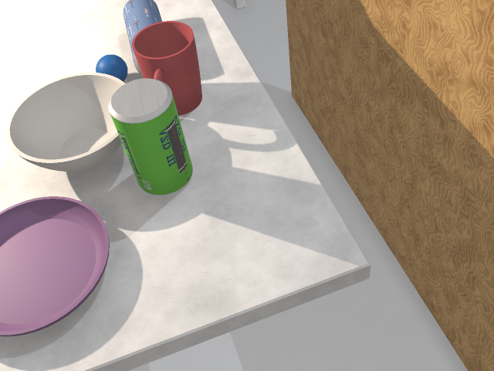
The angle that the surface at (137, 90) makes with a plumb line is 90 deg.
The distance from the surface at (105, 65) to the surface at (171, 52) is 9.4 cm.
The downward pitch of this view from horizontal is 50 deg.
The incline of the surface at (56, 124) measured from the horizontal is 50 deg.
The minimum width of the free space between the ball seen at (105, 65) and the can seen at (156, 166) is 14.5 cm.
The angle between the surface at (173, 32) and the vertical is 2 deg.
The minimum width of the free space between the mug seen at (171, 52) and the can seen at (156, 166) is 2.9 cm.
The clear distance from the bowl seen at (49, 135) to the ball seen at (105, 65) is 4.7 cm.
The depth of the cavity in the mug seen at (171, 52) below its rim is 9.0 cm.
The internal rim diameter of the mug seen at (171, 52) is 7.0 cm.
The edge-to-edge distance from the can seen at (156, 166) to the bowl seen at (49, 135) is 0.5 cm.
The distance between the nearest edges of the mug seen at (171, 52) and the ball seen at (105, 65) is 4.8 cm.
